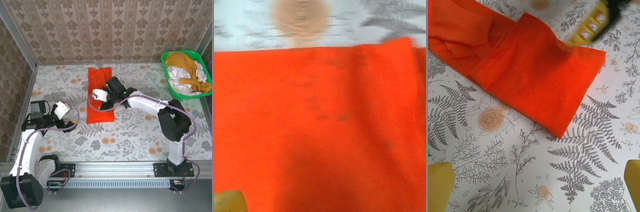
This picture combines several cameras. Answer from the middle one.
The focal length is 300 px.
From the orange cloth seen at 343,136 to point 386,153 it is 1.1 inches.
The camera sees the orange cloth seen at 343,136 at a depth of 7.1 inches.
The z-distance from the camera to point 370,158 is 7.1 inches.
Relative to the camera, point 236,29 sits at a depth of 8.1 inches.
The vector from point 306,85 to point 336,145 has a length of 1.6 inches.
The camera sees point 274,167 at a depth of 6.8 inches.
